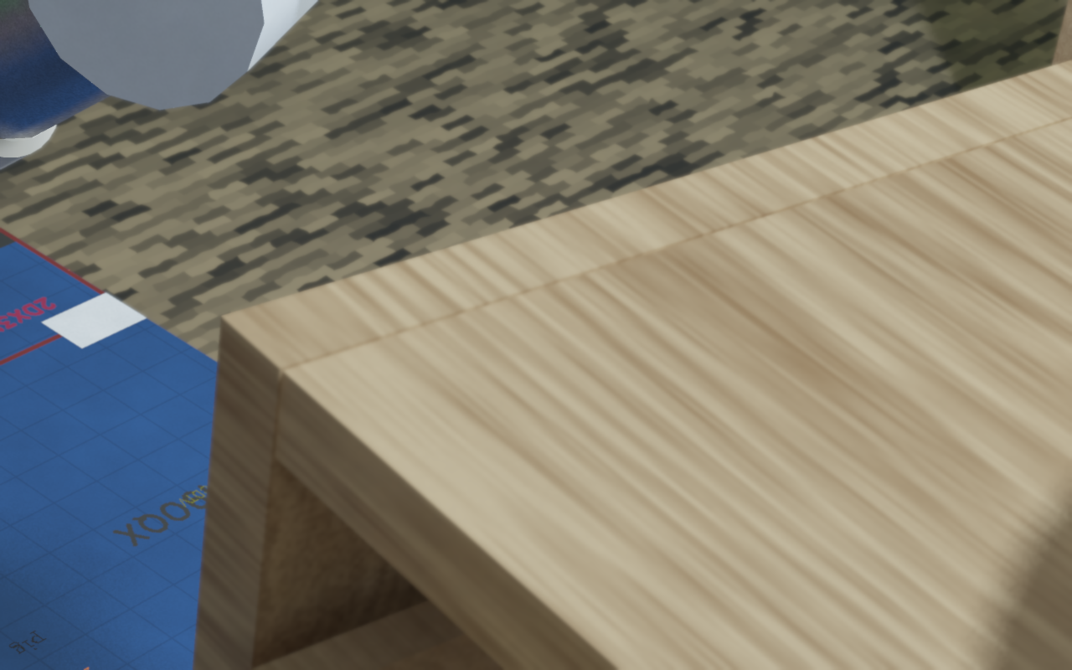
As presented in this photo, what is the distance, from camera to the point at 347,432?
338mm

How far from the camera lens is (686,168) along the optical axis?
273.6cm

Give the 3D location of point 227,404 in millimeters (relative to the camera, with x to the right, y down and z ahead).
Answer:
(-39, 9, 358)

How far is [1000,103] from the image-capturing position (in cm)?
43.0

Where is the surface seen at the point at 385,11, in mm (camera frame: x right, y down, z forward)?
(-156, -335, 2933)

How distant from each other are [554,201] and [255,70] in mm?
351

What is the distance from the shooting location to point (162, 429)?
1.070 meters

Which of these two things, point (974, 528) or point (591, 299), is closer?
point (974, 528)

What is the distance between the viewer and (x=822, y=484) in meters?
0.341

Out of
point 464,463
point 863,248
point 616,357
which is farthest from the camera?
point 863,248

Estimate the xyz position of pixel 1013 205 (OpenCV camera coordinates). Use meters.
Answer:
(0.068, -0.018, 0.405)

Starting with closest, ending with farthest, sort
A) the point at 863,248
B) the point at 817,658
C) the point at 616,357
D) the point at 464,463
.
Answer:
the point at 817,658, the point at 464,463, the point at 616,357, the point at 863,248

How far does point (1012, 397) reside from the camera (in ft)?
1.189

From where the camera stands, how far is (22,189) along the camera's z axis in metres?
2.547

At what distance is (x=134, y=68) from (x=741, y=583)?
325 mm

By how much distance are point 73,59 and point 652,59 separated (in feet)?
7.619

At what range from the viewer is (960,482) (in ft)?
1.131

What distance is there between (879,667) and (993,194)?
11.3cm

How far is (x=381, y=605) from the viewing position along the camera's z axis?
0.382m

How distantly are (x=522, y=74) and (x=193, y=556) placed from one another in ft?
6.175

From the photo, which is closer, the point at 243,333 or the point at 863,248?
the point at 243,333

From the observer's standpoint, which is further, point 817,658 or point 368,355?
point 368,355

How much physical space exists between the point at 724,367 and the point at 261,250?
85.48 inches
